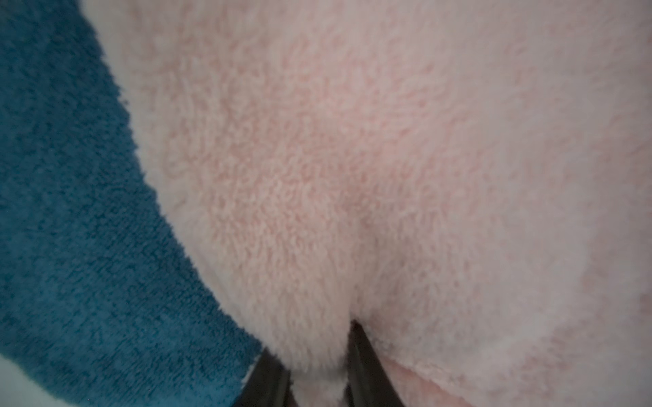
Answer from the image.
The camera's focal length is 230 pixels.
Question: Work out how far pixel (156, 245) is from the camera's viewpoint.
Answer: 8.9 centimeters

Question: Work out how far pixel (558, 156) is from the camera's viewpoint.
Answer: 7.3 centimeters

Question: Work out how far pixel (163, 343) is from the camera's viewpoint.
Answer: 9.8 centimeters

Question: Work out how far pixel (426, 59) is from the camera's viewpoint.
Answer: 6.2 centimeters

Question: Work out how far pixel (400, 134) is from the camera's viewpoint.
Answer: 6.4 centimeters

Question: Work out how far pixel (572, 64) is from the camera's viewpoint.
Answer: 7.0 centimeters

